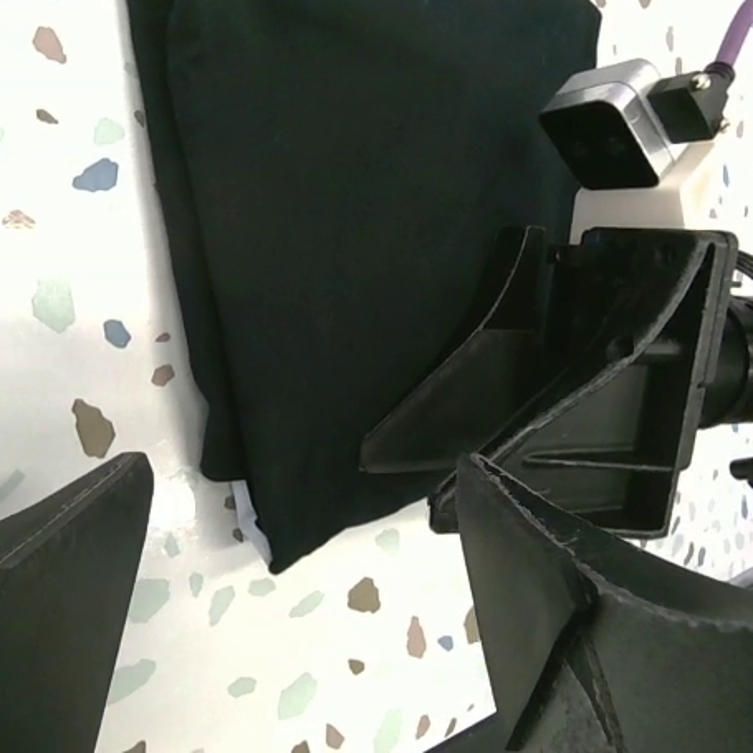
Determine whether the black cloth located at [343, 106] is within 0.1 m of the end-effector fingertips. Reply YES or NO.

NO

